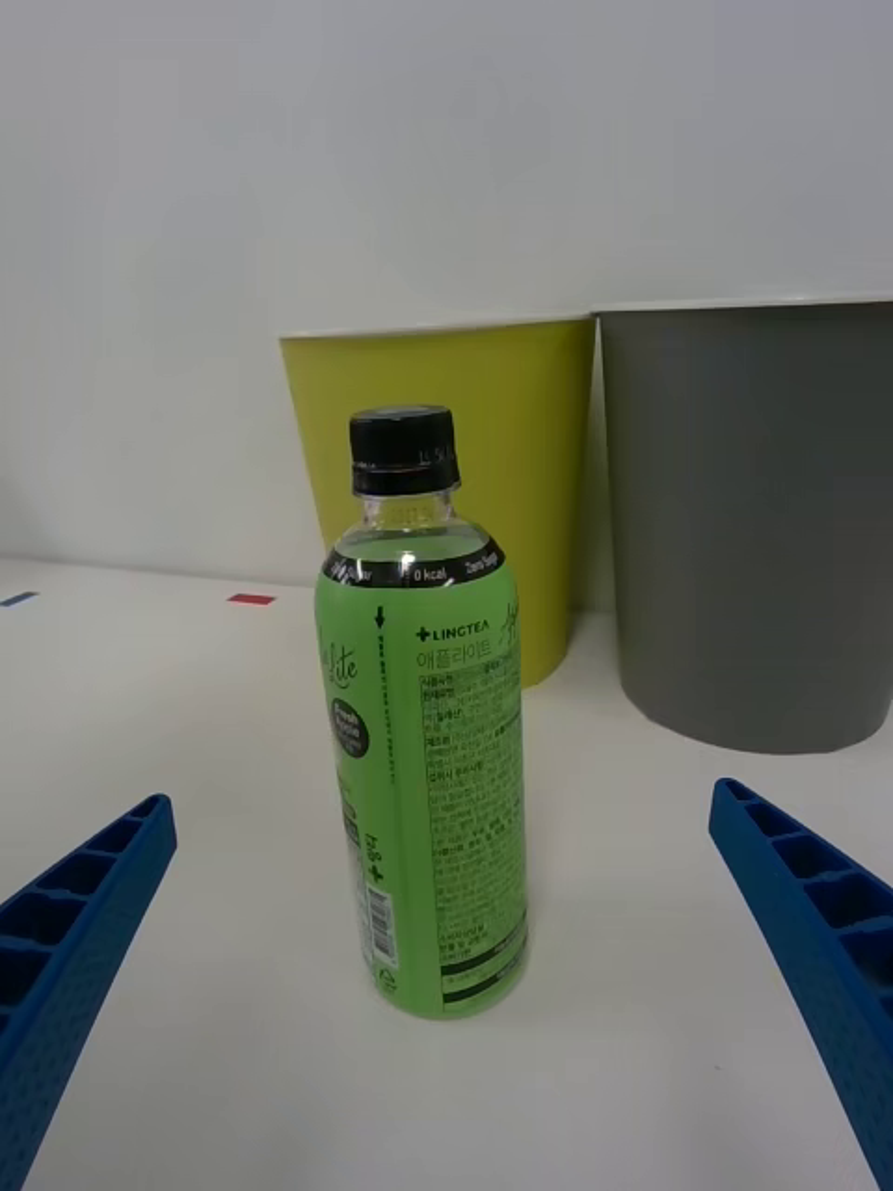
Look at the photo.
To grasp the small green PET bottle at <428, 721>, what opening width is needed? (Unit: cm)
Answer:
5.9 cm
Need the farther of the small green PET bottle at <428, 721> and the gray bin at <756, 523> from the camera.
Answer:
The gray bin
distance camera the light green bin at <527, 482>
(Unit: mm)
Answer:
422 mm
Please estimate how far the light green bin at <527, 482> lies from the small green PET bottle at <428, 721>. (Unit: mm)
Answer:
241 mm
